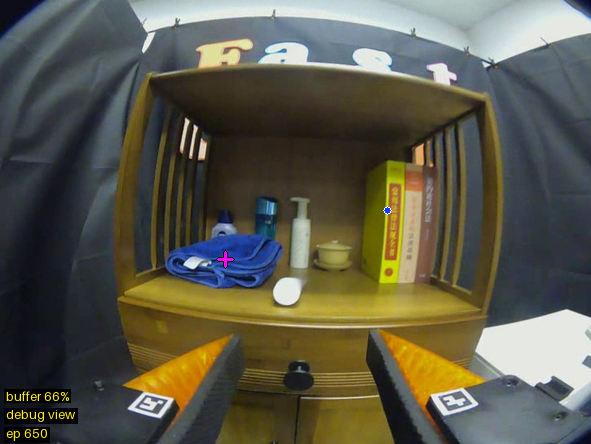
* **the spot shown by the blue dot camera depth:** 53.0 cm
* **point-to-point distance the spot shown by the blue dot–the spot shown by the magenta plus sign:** 34.0 cm
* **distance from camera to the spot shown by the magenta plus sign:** 45.7 cm
